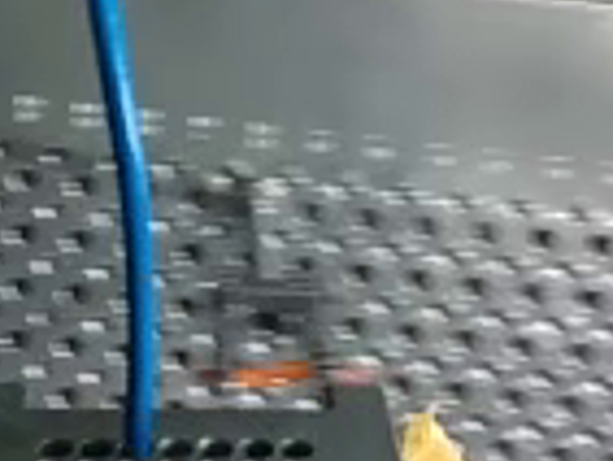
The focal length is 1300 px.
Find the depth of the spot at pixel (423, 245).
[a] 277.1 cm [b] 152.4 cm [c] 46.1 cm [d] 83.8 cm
c

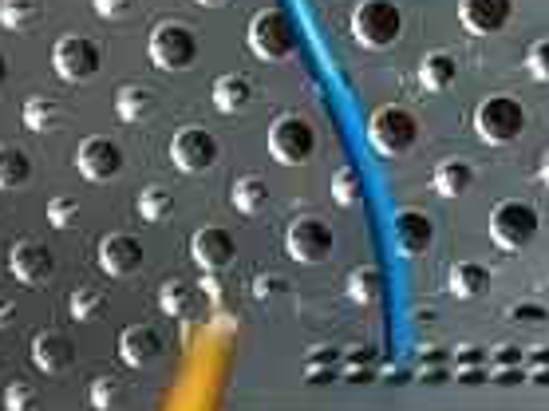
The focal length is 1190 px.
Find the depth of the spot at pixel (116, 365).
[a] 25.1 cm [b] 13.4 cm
a

